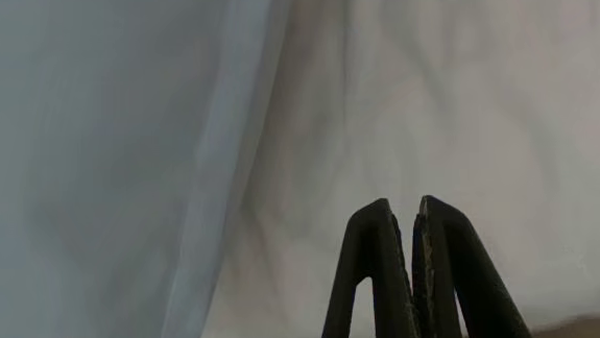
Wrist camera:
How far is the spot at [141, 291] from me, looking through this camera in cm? 23.3
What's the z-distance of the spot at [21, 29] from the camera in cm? 22.1
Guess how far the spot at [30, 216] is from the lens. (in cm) 22.5
